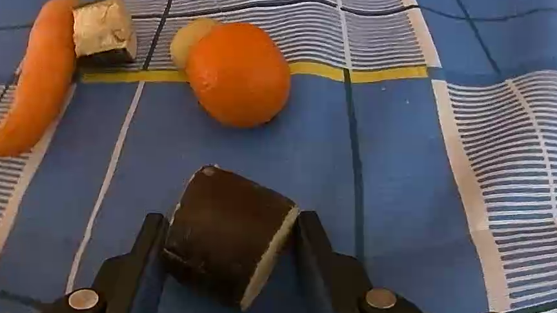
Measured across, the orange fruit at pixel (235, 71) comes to 0.03 m.
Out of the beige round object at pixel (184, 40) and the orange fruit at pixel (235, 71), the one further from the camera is the beige round object.
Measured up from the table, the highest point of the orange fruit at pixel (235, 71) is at 0.03 m.
